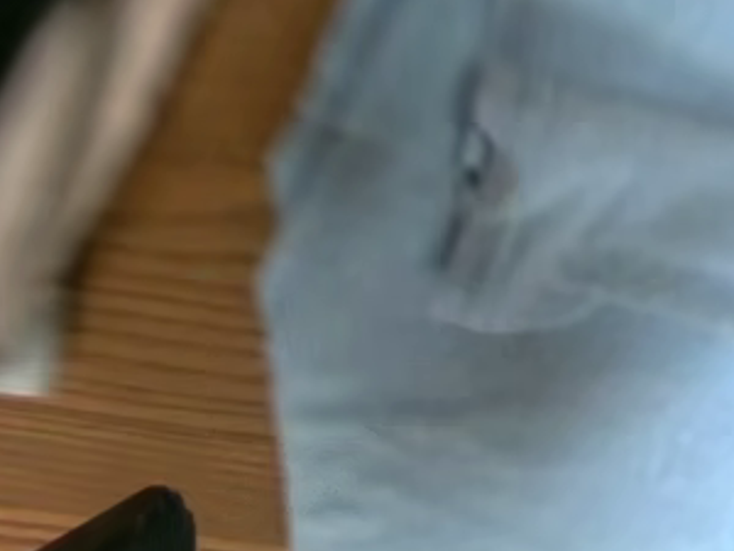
depth from camera for the point at (x=473, y=547)
(Unit: centimeters) Return JSON.
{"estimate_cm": 24.7}

Tell me if the point at (x=722, y=253) is farther away than the point at (x=280, y=292). Return JSON.
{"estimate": false}

From the camera's viewpoint, is the point at (x=184, y=30) closer in than the point at (x=720, y=23)? Return JSON.
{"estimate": false}

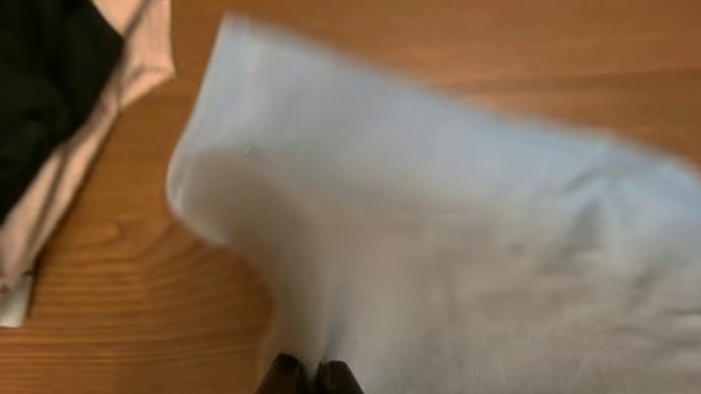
depth from camera for the point at (x=43, y=376)
(Unit: centimeters) Return JSON.
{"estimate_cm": 35.0}

From the camera's viewpoint, is the point at (x=35, y=194) closer in than the point at (x=118, y=251)? Return JSON.
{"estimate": true}

